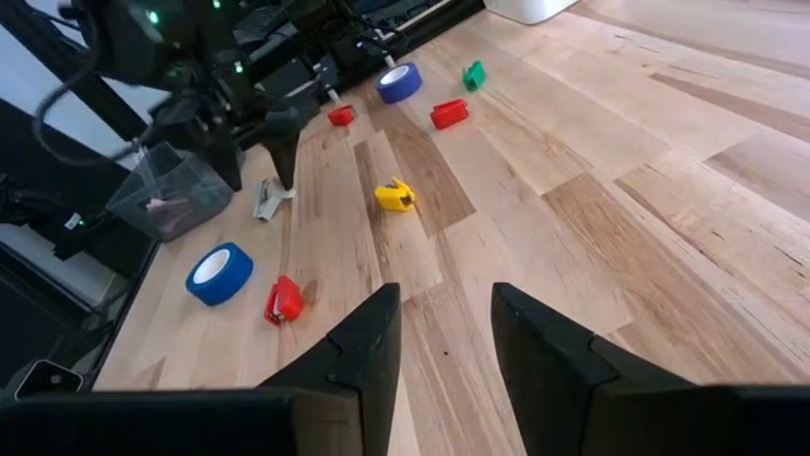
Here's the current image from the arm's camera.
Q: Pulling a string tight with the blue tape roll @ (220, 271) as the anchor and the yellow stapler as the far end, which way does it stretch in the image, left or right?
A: right
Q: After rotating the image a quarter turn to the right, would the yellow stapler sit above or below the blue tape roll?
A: below
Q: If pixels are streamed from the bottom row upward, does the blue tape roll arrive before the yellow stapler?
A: yes
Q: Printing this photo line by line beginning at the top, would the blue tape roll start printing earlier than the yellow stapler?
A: no
